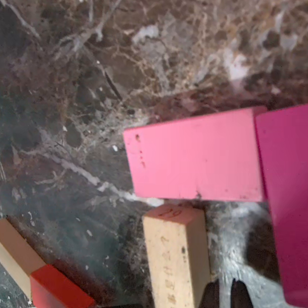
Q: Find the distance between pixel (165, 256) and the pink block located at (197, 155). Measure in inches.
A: They're about 1.9 inches apart.
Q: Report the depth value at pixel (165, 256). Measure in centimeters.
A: That's 11.1 centimeters.
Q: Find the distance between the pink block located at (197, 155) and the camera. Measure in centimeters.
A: The camera is 8.6 centimeters from the pink block located at (197, 155).
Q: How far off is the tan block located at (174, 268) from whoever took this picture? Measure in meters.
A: The depth is 0.108 meters.
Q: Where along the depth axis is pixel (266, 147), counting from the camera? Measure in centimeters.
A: The camera is 6.8 centimeters from pixel (266, 147).
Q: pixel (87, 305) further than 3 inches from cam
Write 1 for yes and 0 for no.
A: 1
